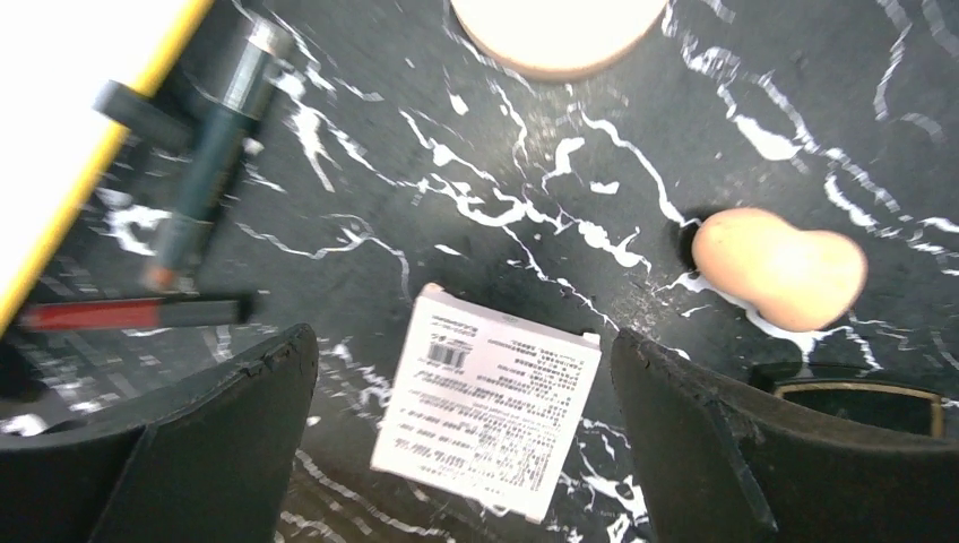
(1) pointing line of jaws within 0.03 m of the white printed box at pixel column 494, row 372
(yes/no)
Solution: No
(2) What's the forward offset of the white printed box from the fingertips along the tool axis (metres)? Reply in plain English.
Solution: Around 0.015 m to go.
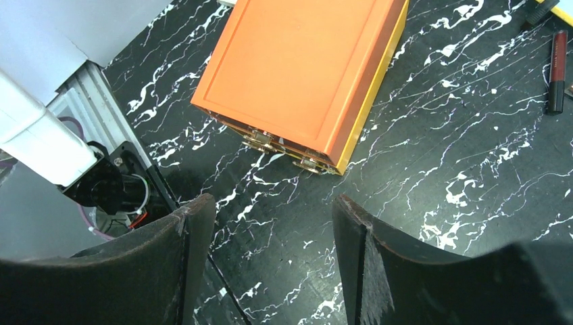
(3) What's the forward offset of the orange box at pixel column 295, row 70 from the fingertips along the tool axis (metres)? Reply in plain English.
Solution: Around 0.176 m to go.
